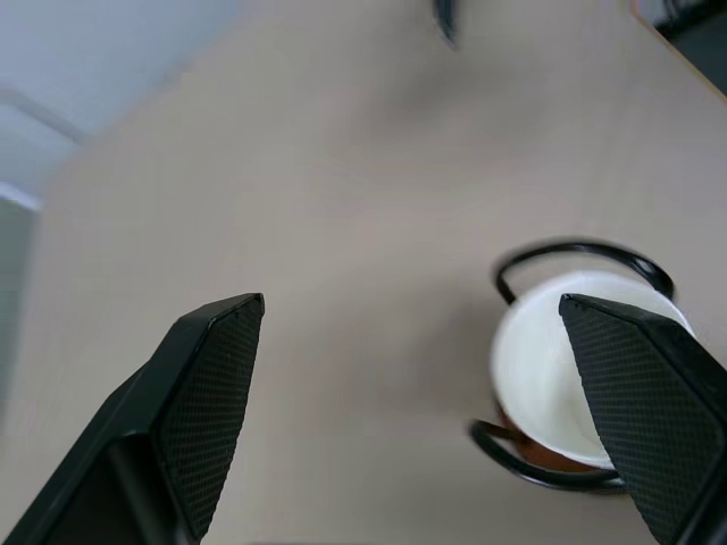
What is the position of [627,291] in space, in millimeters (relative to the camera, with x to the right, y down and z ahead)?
(110, 7, 186)

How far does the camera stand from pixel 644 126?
0.294 metres

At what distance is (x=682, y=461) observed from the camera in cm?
6.5

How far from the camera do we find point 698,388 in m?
0.063

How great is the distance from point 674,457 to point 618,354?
20 mm

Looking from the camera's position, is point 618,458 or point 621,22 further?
point 621,22

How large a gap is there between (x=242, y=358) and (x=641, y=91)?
0.336m

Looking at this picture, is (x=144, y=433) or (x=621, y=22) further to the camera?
(x=621, y=22)

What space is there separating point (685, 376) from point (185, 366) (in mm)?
74

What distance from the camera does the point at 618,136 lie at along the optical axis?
0.300 m

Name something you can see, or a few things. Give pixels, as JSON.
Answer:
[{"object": "holder", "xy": [568, 250]}]

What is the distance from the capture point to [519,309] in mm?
202

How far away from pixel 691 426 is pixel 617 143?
11.35 inches

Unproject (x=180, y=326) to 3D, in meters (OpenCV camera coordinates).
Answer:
(-0.031, 0.009, 0.076)

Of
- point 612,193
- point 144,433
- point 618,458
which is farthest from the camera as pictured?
point 612,193

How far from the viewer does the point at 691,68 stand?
294mm

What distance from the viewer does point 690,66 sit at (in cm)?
29.5

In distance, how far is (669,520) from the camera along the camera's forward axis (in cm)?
6.8
